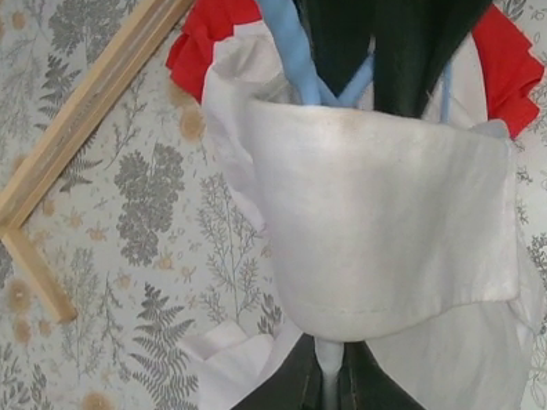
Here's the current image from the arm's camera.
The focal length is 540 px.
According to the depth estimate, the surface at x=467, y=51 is 0.383 metres from the camera.
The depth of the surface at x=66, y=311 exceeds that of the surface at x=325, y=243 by 0.519 metres.
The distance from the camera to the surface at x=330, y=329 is 0.103 metres.
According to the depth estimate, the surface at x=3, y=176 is 0.689 metres from the camera.
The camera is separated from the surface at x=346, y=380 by 0.094 metres.
